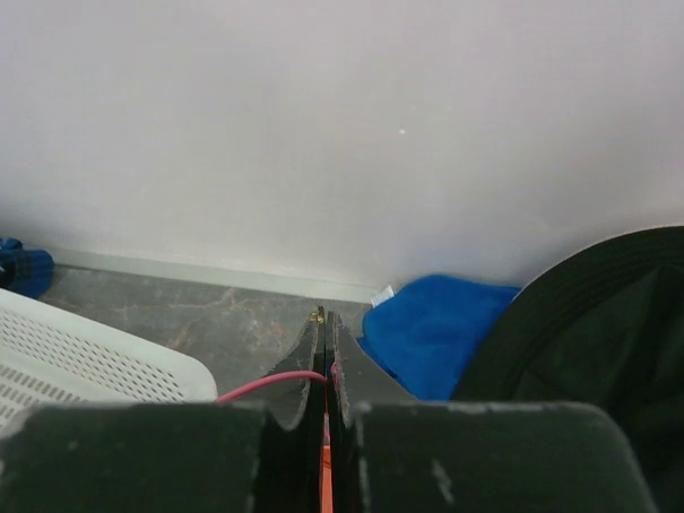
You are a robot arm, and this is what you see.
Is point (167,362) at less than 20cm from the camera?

no

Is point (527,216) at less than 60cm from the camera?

yes

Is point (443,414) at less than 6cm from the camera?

yes

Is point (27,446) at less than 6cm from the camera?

yes

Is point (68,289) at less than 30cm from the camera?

no

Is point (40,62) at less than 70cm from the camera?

yes

